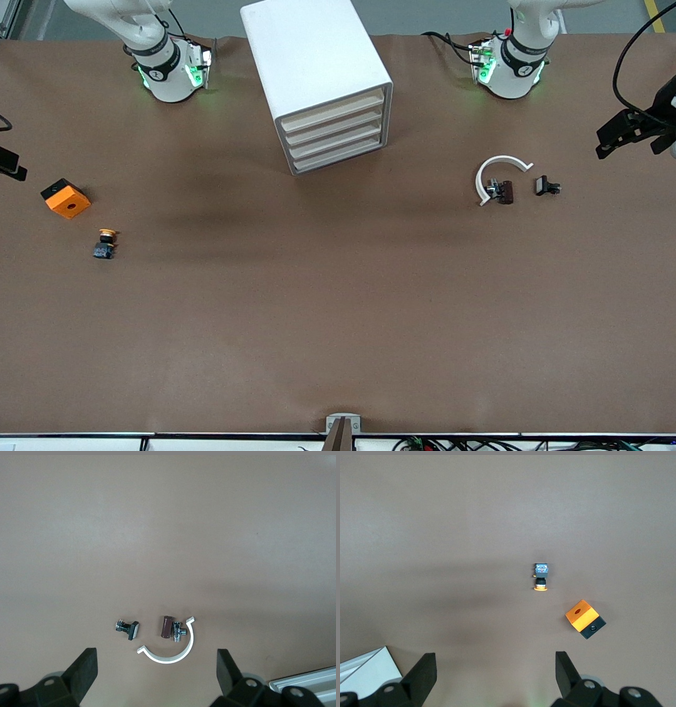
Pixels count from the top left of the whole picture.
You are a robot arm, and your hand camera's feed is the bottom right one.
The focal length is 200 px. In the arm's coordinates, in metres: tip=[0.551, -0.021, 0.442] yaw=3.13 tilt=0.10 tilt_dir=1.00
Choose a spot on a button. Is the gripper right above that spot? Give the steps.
Button: pixel (585, 617)
Going straight down, the gripper lands at: (511, 572)
Offset right in the image ≈ 0.199 m
Offset up in the image ≈ -0.114 m
Image right, in the arm's axes = (cos(yaw), sin(yaw)) = (cos(3.13), sin(3.13)) = (-1.000, 0.012)
Image up, in the arm's axes = (-sin(yaw), cos(yaw)) = (-0.012, -1.000)
Move = offset right * image right + offset up * image up = 0.199 * (-1.000, 0.012) + (-0.114) * (-0.012, -1.000) = (-0.198, 0.116) m
Target = tip + move = (0.551, -0.021) + (-0.198, 0.116) = (0.353, 0.095) m
Distance to move = sqrt((-0.198)^2 + 0.116^2) = 0.229 m
Lined up (within 0.02 m)? 0.229 >= 0.02, so no
